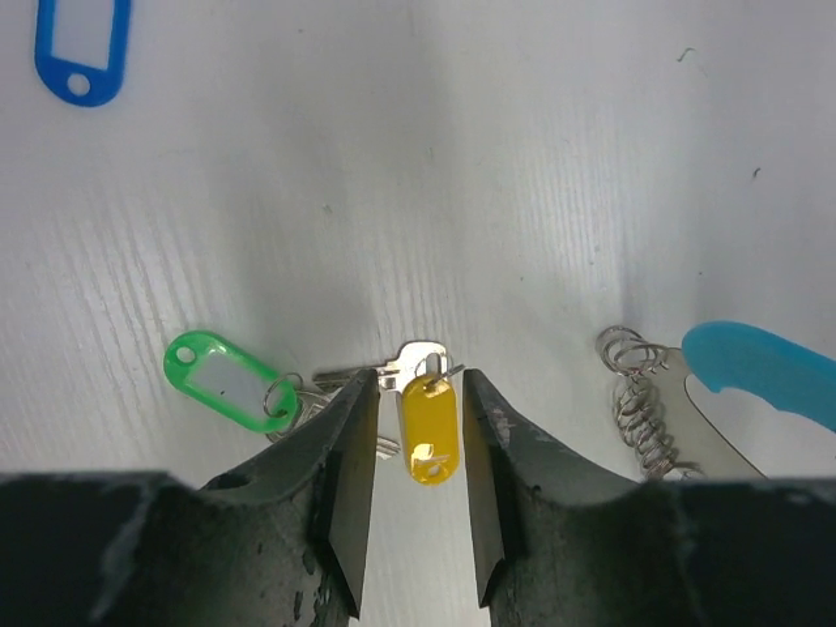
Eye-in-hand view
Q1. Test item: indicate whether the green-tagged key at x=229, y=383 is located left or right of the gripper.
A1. Left

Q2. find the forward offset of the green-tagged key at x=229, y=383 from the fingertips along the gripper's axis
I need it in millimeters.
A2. Roughly 14 millimeters

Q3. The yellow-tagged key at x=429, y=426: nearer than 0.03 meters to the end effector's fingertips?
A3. No

